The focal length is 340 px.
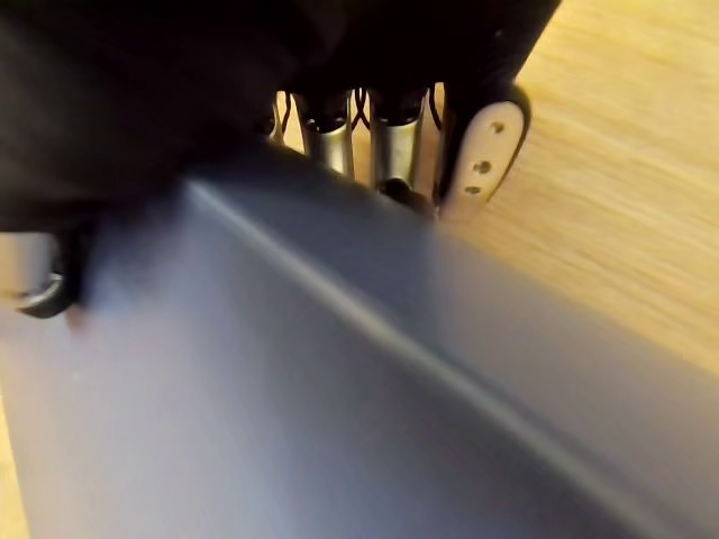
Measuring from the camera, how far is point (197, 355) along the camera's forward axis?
0.236ft

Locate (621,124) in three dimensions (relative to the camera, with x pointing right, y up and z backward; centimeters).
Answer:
(7.4, 4.3, -9.2)

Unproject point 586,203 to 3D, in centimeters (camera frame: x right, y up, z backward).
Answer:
(7.0, 2.3, -10.1)

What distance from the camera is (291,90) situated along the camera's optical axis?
7.6cm

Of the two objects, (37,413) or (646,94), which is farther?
(37,413)

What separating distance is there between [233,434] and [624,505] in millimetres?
67

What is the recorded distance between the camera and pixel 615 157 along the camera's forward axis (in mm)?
95

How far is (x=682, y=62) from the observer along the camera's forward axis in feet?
0.27

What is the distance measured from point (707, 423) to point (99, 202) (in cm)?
11.4

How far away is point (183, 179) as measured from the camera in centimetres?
6.2

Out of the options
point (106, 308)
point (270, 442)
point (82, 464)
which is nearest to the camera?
point (270, 442)

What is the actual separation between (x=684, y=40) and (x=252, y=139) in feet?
0.36

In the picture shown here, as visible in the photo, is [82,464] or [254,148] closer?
[254,148]

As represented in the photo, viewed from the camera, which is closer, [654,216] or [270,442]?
[270,442]

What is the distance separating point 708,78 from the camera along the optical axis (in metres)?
0.08

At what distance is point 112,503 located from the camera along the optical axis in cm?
10.5

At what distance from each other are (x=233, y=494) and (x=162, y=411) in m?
0.03

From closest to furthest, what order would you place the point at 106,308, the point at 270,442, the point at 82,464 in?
the point at 270,442
the point at 106,308
the point at 82,464

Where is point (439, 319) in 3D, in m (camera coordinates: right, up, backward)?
(0.018, -0.007, -0.067)

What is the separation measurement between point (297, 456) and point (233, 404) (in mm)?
15

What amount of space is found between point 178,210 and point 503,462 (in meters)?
0.07

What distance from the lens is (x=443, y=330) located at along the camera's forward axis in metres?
0.06

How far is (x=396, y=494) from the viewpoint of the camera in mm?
55
